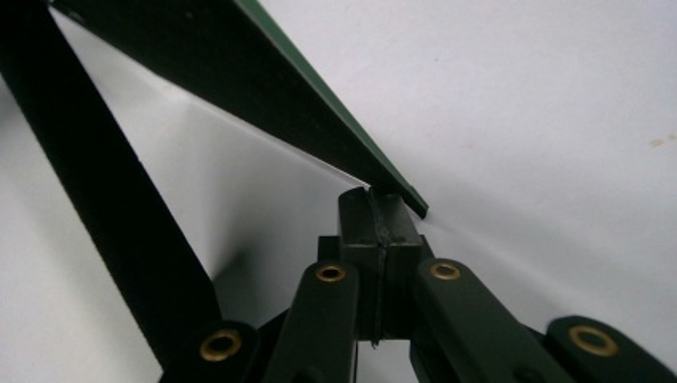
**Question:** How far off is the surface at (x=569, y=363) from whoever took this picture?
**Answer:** 5.2 cm

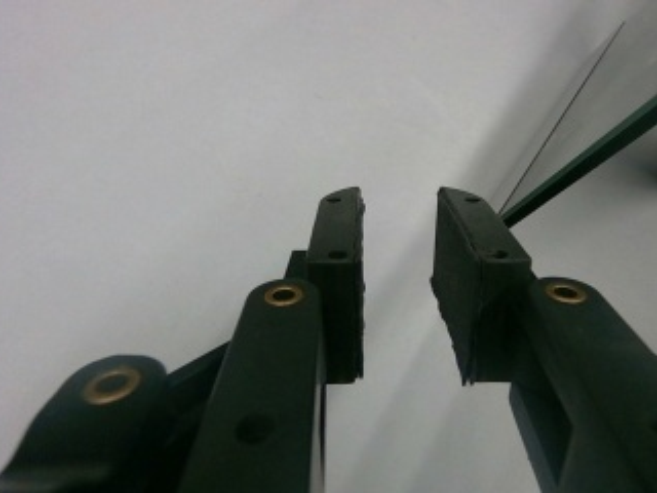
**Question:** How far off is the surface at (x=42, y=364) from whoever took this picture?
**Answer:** 15.1 cm

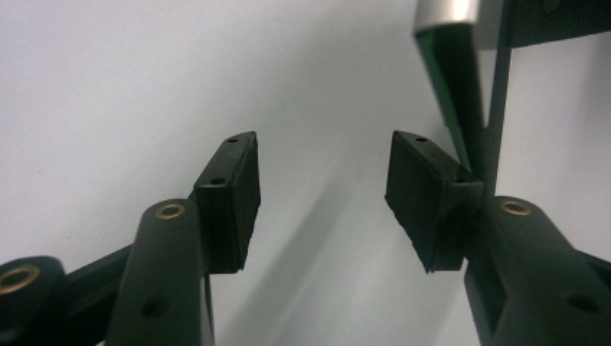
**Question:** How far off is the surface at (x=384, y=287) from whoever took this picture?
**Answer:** 14.1 cm

